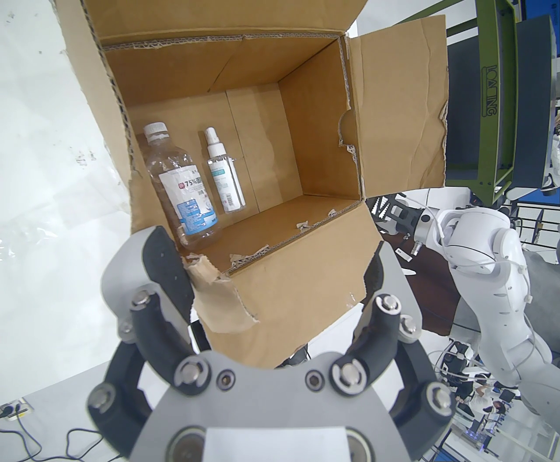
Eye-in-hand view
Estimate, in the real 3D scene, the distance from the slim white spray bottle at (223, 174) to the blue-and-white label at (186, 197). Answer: 0.078 metres
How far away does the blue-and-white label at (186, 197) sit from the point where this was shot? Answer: 0.283 metres
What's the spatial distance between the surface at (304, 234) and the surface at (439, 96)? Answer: 0.261 metres
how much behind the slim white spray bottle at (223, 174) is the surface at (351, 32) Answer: 0.123 metres
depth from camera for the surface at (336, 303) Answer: 0.276 metres
